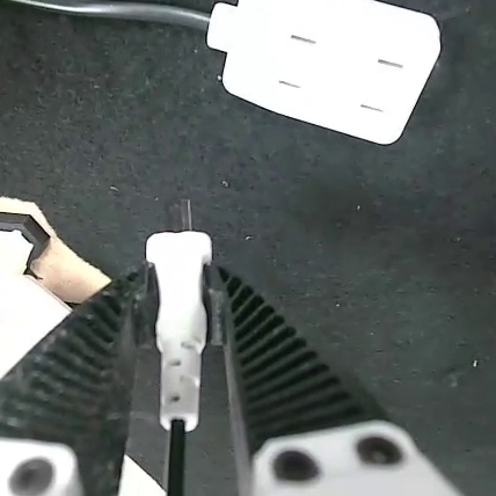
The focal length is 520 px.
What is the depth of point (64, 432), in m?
0.082
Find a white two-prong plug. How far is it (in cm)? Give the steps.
Location: (179, 315)
Edges: (179, 232), (179, 418)
Apparent size = 418 - 232 = 186 px
Actual size ≈ 4.6 cm
Depth = focal length * actual size / apparent size = 520 * 4.6 / 186 = 12.9 cm
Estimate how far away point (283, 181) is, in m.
0.177
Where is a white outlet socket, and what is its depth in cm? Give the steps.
Location: (327, 56)
Edges: (209, 24), (424, 85)
Apparent size = sqrt((424 - 209)^2 + (85 - 24)^2) = 223 px
Actual size ≈ 5.8 cm
Depth = focal length * actual size / apparent size = 520 * 5.8 / 223 = 13.5 cm
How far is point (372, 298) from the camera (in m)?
0.197
